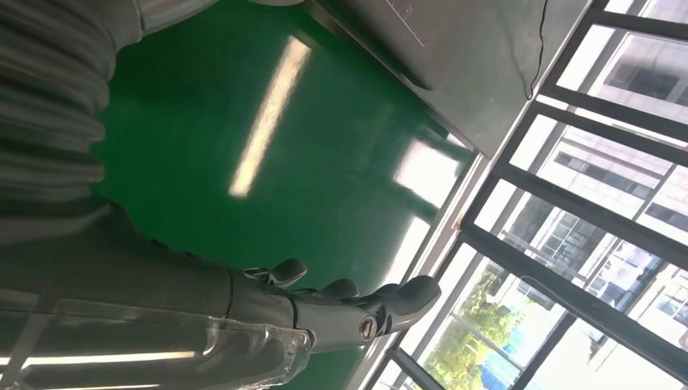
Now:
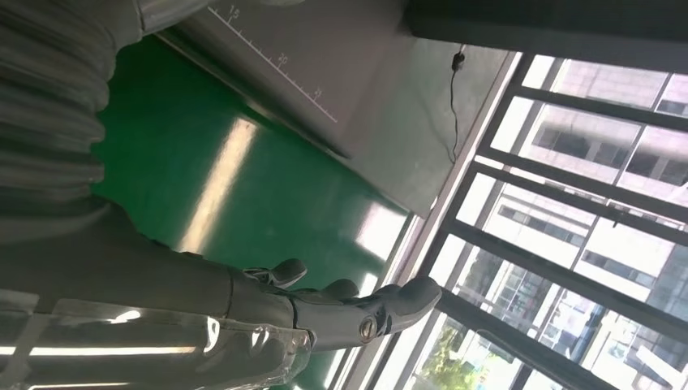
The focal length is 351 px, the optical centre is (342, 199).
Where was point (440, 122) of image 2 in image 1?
[522, 51]
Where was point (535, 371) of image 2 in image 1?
[579, 320]
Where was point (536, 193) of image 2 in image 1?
[602, 137]
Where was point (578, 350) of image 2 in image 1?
[623, 303]
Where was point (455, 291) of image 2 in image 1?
[500, 236]
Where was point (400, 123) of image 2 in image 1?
[481, 50]
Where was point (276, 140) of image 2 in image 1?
[354, 67]
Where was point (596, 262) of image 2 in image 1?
[660, 216]
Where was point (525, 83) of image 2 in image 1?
[608, 7]
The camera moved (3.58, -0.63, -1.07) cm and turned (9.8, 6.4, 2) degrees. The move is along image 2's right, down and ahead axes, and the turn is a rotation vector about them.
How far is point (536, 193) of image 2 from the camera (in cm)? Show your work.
In image 1: (602, 137)
Lens distortion: small
Without the rotation = (602, 137) rotated by (-9.8, -6.4, -2) degrees = (541, 192)
Disparity in x = 541 - 536 = 5 px, too small to triangulate
Estimated depth ≈ 241.5 cm
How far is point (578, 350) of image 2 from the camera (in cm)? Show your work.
In image 1: (623, 303)
Lens distortion: small
Without the rotation = (623, 303) rotated by (-9.8, -6.4, -2) degrees = (583, 351)
Disparity in x = 583 - 578 = 5 px, too small to triangulate
Estimated depth ≈ 204.8 cm
